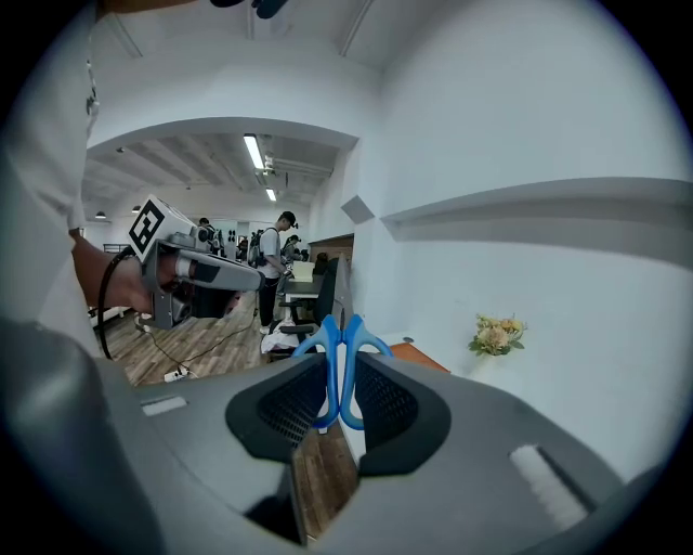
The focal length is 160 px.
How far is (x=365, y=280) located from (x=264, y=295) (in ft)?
4.718

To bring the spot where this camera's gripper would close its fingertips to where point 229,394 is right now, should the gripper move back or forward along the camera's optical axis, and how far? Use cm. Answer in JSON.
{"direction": "back", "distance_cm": 5.8}

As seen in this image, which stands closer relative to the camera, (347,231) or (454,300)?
(454,300)

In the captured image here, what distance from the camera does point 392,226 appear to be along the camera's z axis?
1176 mm

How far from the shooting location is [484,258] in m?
0.568

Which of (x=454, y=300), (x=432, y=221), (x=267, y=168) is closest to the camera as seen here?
(x=454, y=300)

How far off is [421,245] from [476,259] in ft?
1.229

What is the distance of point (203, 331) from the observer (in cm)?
177.3

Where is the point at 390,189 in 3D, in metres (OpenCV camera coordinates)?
(0.303, -0.575, 1.006)

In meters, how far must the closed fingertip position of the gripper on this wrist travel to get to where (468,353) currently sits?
0.808

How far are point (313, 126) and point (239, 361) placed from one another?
227.1cm

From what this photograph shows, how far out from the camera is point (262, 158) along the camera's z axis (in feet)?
8.445

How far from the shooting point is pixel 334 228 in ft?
8.663

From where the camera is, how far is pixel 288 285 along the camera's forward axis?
6.411ft

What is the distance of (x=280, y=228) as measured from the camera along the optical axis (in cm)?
208.5

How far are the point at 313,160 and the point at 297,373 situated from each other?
3.969m

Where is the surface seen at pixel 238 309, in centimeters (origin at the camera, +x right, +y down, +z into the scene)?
(-200.3, 65.7, 272.0)

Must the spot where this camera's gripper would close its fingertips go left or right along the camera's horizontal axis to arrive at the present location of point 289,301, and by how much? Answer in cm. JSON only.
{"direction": "left", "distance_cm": 59.6}

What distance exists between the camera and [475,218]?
0.600m

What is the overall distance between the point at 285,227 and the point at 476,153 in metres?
2.121

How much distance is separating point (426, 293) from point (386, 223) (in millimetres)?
577

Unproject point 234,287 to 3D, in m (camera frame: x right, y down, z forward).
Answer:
(-0.127, 0.015, 0.166)

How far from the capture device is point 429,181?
67.4 centimetres

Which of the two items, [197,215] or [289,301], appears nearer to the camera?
[289,301]

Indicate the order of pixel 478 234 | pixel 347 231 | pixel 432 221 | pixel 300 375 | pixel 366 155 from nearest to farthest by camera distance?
pixel 300 375 → pixel 478 234 → pixel 432 221 → pixel 366 155 → pixel 347 231

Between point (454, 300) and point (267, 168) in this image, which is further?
point (267, 168)

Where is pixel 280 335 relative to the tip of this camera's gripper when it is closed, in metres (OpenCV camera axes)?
(-0.482, 0.410, 1.045)
